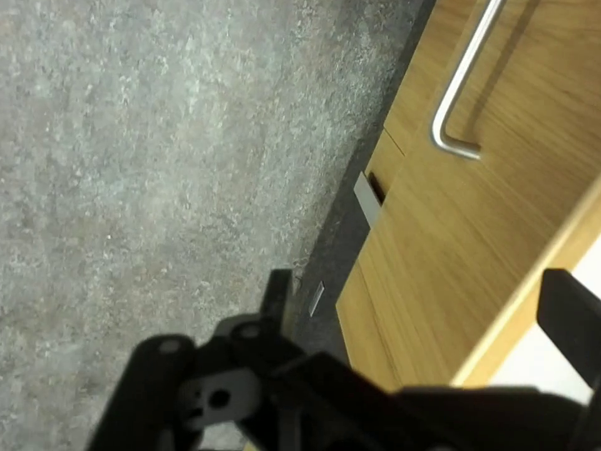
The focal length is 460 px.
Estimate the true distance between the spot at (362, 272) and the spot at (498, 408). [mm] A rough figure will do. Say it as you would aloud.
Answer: Two hundred fifty-eight millimetres.
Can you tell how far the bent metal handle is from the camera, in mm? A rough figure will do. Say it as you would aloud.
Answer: Two hundred thirty-one millimetres.
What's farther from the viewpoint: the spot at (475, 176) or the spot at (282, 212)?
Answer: The spot at (282, 212).
